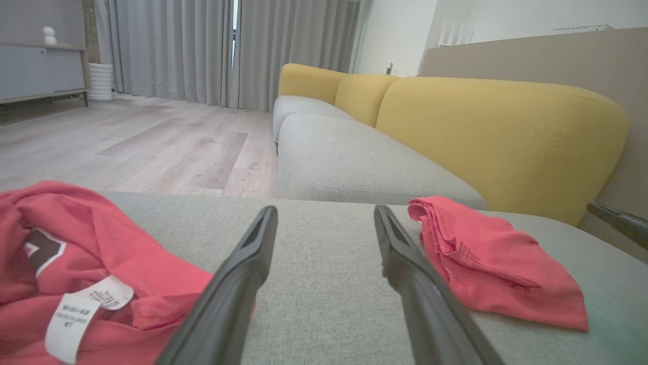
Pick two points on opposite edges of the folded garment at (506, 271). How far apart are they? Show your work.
Real size ≈ 17.4 cm
Opposite edges: (419, 239), (583, 300)
Size in pixels = √((583 − 419)² + (300 − 239)²) = 175 px
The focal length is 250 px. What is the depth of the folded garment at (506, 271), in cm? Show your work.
Distance = focal length × real size / size in pixels = 250 × 17.4 / 175 = 24.9 cm
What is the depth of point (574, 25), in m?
0.987
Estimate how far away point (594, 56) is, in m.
0.754
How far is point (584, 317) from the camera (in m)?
0.231
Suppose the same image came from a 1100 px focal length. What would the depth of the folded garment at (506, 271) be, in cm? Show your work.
Distance = focal length × real size / size in pixels = 1100 × 17.4 / 175 = 109.4 cm
